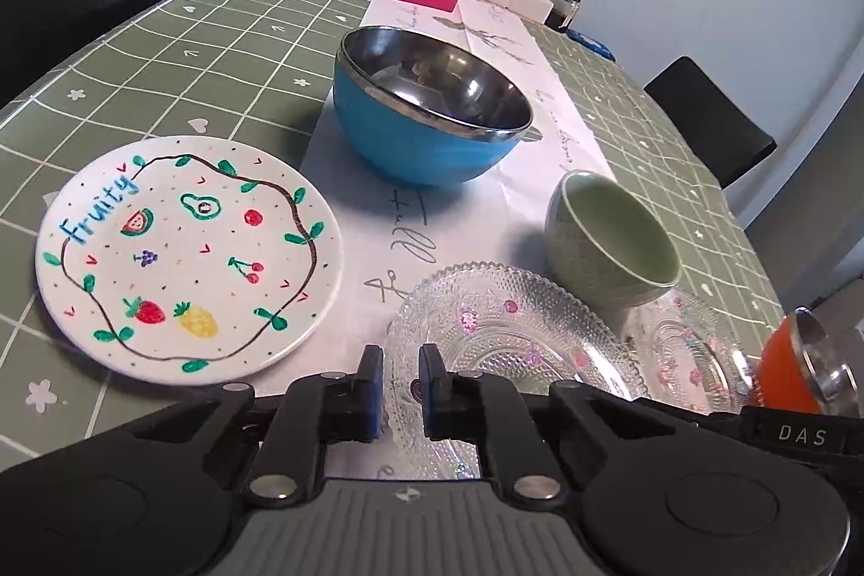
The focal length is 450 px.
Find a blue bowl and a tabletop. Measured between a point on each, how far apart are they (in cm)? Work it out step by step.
Blue bowl: pixel (429, 118), depth ≈ 22.3 cm
Tabletop: pixel (194, 46), depth ≈ 32.5 cm
Gap in the image plane ≈ 22.0 cm
Depth gap = 32.5 − 22.3 = 10.2 cm
Distance = √(gap in the image plane² + depth gap²) = √(22.0² + 10.2²) = 24.2 cm
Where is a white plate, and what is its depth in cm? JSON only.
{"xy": [188, 251], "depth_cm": 19.1}
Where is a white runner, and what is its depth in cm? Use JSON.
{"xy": [405, 239], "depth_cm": 25.8}
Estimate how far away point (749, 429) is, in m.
0.127
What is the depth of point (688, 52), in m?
0.974
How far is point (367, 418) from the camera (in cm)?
9.3
